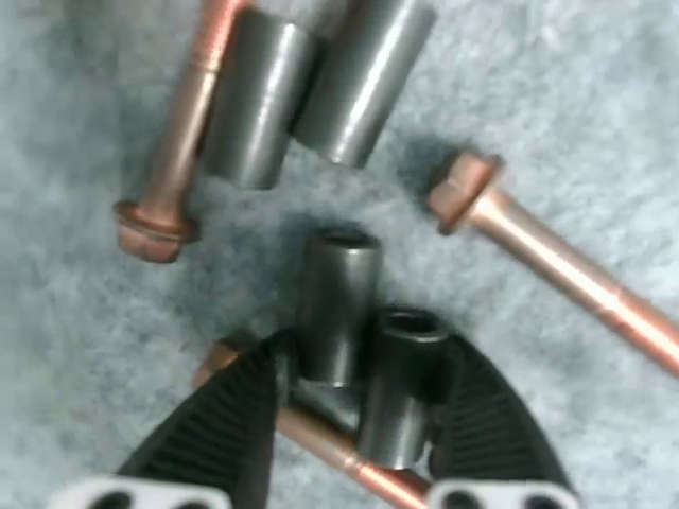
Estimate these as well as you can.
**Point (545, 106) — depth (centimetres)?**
The estimated depth of point (545, 106) from the camera is 10 centimetres.

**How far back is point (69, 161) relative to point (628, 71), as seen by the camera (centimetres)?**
How much farther point (69, 161) is than point (628, 71) from the camera: 2 centimetres.

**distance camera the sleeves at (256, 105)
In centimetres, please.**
The picture puts the sleeves at (256, 105) at a depth of 10 centimetres.

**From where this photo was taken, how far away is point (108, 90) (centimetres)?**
As far as I can tell, point (108, 90) is 11 centimetres from the camera.

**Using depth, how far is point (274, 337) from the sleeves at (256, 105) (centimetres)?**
The estimated distance from the sleeves at (256, 105) to point (274, 337) is 5 centimetres.

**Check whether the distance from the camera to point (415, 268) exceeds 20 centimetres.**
No.

